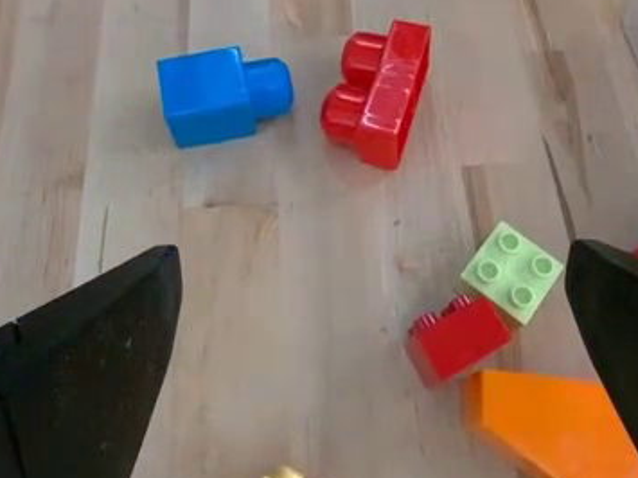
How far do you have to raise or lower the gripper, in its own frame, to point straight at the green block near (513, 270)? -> Go 6.4cm down.
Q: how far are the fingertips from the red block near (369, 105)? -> approx 15.5cm
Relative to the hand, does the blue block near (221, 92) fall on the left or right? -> I'd say left.
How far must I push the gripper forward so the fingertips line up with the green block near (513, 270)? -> Roughly 11.3cm.
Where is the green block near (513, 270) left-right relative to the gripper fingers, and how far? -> Close to 6.2cm right.
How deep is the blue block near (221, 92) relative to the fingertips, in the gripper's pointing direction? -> Looks like 15.8cm.
